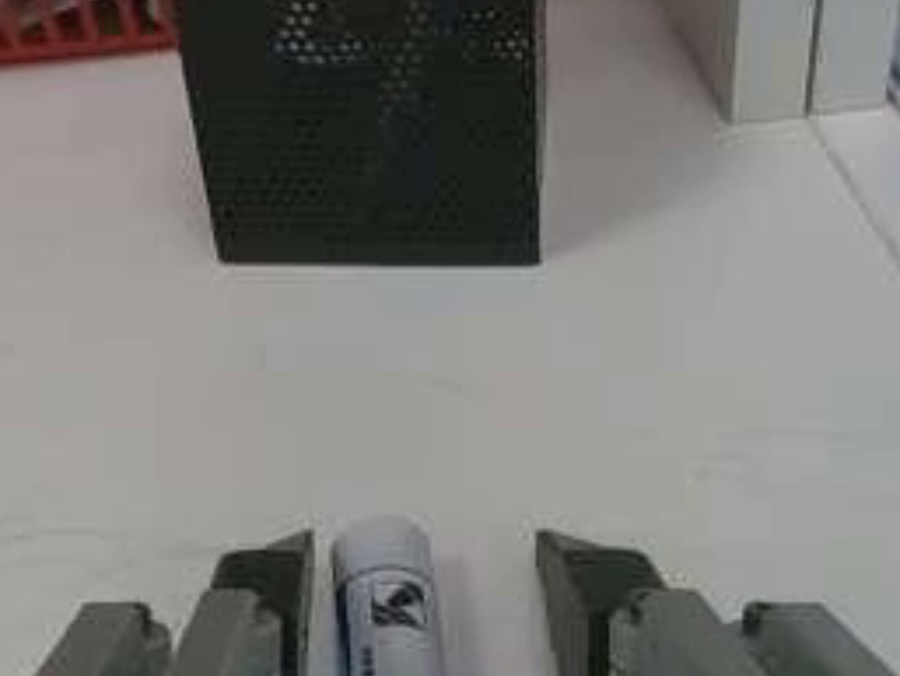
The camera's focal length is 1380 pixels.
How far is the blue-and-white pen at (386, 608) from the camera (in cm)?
21.1
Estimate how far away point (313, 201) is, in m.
0.29
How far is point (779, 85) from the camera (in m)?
0.33
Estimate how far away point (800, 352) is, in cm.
26.5
